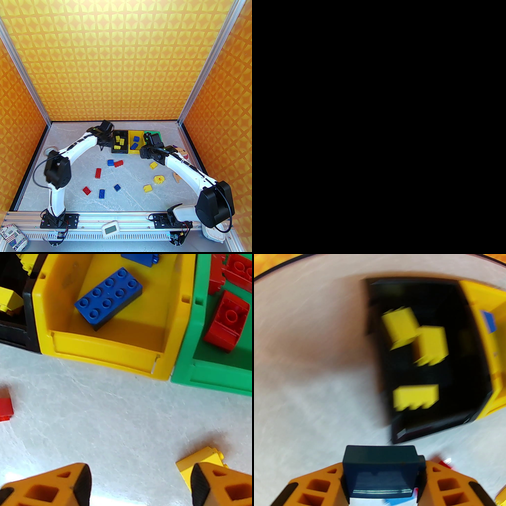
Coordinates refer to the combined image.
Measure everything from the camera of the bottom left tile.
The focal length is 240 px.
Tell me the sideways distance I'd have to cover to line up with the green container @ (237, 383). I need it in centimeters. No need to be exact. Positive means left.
-9
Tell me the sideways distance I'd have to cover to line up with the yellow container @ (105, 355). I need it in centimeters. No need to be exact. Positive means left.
3
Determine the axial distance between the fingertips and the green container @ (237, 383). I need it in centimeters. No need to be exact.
10
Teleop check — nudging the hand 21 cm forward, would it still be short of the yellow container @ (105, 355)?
no
